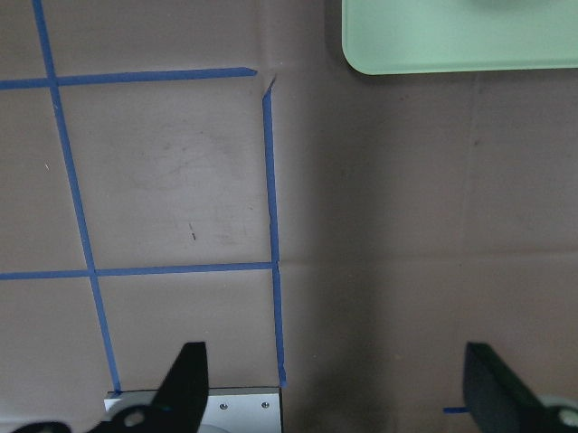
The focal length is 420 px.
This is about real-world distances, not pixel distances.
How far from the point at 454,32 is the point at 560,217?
0.266 m

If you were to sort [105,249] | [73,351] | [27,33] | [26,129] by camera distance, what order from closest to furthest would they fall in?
[27,33], [26,129], [105,249], [73,351]

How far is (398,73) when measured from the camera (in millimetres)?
469

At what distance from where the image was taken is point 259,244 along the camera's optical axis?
0.534 meters

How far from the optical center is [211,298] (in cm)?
55.8

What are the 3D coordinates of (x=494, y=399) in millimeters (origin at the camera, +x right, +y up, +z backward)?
(60, -54, -122)

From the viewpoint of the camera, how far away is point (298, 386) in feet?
1.974

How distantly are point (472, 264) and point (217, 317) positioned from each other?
344 millimetres

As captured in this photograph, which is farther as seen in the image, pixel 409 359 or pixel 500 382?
pixel 409 359

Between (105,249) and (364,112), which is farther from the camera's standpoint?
(105,249)

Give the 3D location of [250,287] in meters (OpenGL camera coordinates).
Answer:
(-0.051, -0.094, -0.553)

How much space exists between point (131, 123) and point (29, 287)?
0.266 m

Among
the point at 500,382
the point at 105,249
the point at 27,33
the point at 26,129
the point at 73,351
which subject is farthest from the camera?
the point at 73,351

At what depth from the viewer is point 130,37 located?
45.9cm

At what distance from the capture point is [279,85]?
47.4cm

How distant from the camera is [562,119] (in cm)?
48.3

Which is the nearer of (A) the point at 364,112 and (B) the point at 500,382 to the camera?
(B) the point at 500,382

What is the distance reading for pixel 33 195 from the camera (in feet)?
1.688

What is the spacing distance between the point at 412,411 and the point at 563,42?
0.522m

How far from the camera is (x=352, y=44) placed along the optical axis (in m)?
0.458

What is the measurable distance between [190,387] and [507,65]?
487 millimetres

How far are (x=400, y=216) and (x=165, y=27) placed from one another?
0.348m

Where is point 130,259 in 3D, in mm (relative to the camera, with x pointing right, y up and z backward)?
(-204, -56, -541)
